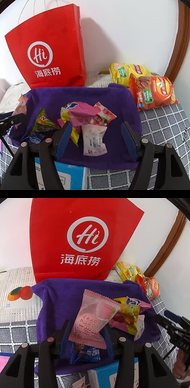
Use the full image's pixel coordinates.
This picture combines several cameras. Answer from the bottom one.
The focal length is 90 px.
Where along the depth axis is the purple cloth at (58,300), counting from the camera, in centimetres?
20.6 centimetres.
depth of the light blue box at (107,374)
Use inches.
3.8 inches.
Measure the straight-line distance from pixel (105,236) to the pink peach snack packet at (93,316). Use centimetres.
16.2 centimetres.
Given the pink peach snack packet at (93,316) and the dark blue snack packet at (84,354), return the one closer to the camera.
The pink peach snack packet.
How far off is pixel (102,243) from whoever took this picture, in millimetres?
176 millimetres.
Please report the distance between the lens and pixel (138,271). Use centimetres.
40.0 centimetres.
